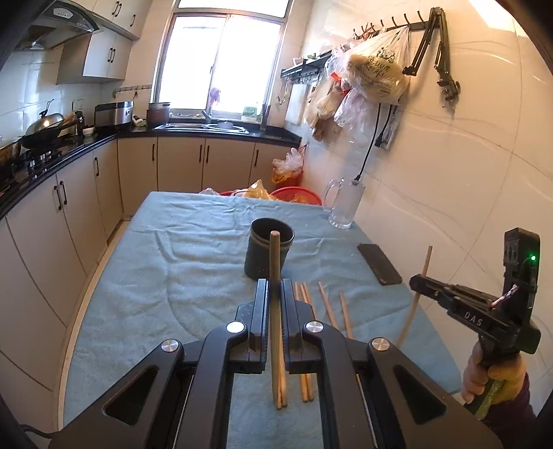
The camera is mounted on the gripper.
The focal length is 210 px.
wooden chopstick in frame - yes
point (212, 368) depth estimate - 56 mm
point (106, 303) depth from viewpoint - 257 mm
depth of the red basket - 1150 mm
